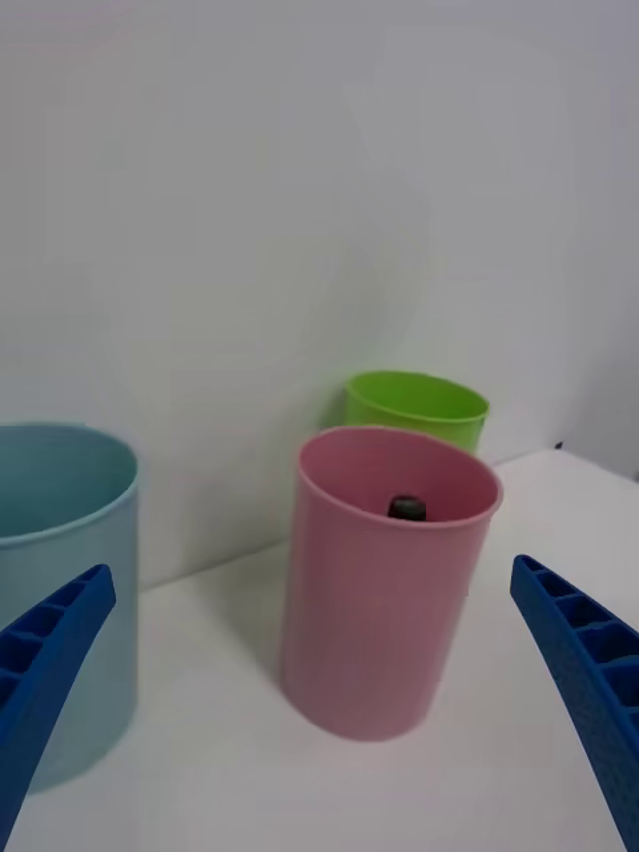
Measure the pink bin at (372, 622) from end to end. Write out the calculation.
Real size ≈ 26.8 cm
Opposite edges: (315, 723), (415, 433)
Apparent size = √((415 − 315)² + (723 − 433)²) = 307 px
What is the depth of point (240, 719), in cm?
43.7
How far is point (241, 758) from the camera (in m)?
0.405
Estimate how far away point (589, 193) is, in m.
0.780
